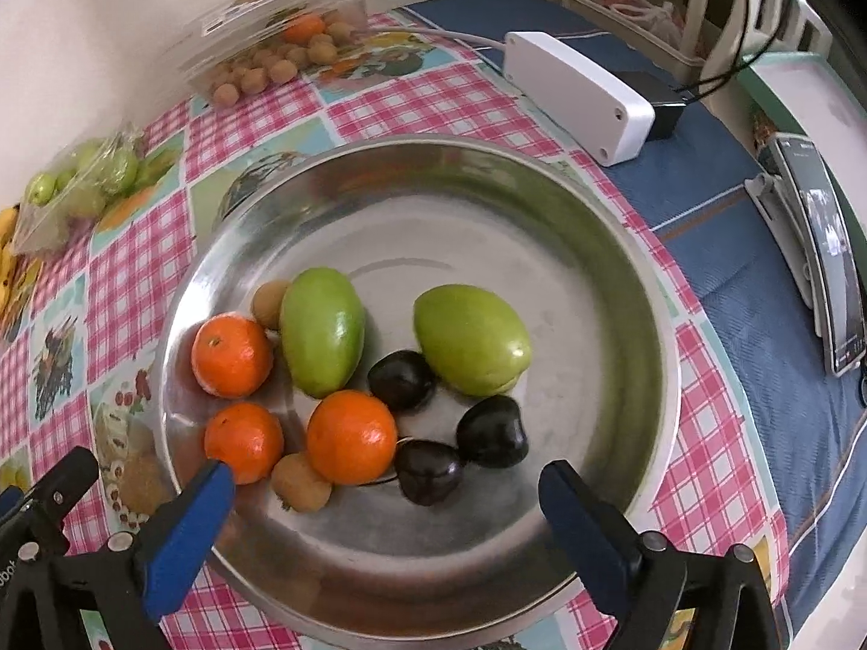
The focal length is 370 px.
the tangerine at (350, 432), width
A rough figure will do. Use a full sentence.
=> The width across the tangerine at (350, 432) works out to 34 millimeters.
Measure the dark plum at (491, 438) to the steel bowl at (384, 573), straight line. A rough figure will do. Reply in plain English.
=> Straight-line distance, the dark plum at (491, 438) to the steel bowl at (384, 573): 74 millimeters.
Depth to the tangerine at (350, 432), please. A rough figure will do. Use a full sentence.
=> The picture puts the tangerine at (350, 432) at a depth of 130 millimeters.
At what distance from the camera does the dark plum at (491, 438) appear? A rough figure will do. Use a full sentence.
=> The dark plum at (491, 438) lies at roughly 130 millimeters from the camera.
